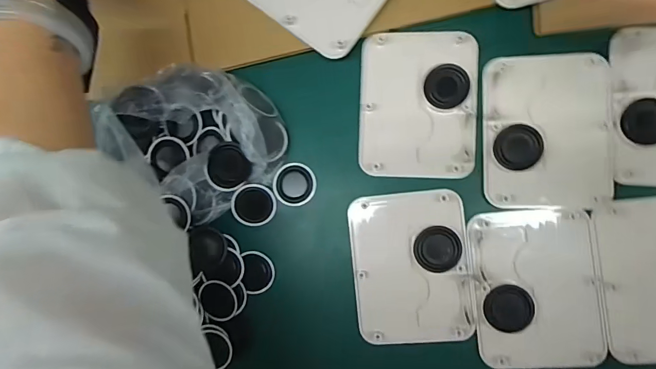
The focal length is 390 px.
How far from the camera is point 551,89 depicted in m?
0.327

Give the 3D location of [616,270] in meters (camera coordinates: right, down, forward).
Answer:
(0.229, 0.069, 0.311)

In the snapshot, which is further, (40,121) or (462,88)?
(462,88)

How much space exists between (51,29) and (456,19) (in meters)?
0.303

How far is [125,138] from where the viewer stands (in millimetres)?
333

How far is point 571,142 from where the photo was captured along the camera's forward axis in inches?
12.61

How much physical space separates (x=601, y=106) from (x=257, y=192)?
0.296 m

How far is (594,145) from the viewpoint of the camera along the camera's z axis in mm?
317

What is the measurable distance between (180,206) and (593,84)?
36.3cm

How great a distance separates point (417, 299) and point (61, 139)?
29.2 centimetres

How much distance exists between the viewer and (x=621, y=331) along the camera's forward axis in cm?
30.9

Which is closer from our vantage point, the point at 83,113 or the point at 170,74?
the point at 83,113

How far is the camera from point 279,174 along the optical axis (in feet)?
1.177

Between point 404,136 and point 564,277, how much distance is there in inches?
6.81

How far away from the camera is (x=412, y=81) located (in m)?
0.342

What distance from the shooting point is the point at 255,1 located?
0.360 meters

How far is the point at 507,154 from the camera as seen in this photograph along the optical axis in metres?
0.325

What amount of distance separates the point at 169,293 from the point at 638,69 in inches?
15.20

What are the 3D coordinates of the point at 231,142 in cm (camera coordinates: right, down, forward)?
(-8.4, -3.6, 34.4)

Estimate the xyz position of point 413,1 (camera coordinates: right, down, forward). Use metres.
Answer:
(0.074, -0.159, 0.344)

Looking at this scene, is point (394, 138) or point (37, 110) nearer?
point (37, 110)
